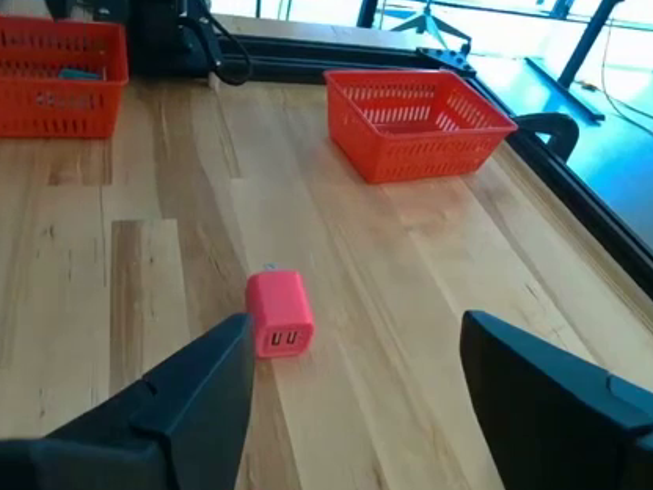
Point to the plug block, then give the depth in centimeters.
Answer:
(280, 313), 28.4 centimeters

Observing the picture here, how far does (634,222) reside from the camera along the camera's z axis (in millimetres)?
2156

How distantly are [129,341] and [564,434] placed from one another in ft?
0.864

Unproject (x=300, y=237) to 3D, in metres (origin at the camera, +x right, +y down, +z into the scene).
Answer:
(-0.020, -0.005, 0.383)

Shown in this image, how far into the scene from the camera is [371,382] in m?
0.303

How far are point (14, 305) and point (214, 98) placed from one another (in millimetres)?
288

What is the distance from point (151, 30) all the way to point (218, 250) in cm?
26.6

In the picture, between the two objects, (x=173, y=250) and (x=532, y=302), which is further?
(x=532, y=302)

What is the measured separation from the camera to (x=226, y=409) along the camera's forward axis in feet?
0.267

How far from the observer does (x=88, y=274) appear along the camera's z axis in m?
0.316

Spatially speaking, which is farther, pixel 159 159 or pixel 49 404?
pixel 159 159

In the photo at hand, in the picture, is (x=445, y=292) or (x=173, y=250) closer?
(x=173, y=250)

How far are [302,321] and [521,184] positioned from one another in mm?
324

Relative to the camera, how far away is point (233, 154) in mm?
442

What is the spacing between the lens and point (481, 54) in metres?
3.256

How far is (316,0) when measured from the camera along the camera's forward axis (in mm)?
2930

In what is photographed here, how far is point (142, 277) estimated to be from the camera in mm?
323

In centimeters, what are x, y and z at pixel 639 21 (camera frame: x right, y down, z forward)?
(230.9, -165.2, 374.6)
